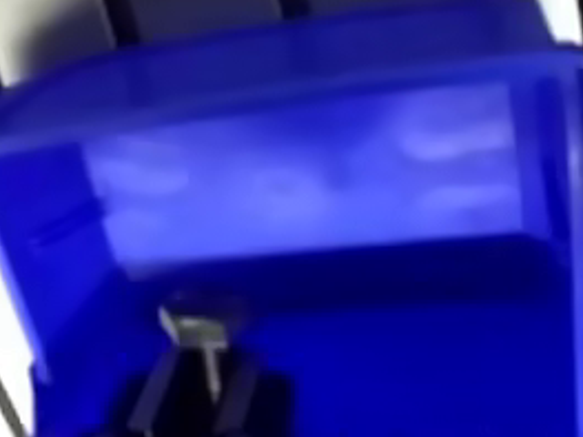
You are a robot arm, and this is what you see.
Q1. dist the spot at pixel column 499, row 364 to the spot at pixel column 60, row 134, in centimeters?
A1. Just about 12.6 centimeters.

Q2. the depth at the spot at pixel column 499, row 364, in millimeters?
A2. I'd say 218 millimeters.

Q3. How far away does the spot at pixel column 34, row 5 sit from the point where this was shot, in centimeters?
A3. 24.1 centimeters, roughly.

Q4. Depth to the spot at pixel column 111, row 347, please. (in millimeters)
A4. That's 263 millimeters.

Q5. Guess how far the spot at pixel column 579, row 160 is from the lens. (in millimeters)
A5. It's about 157 millimeters away.

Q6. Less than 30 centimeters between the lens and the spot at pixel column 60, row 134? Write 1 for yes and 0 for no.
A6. 1

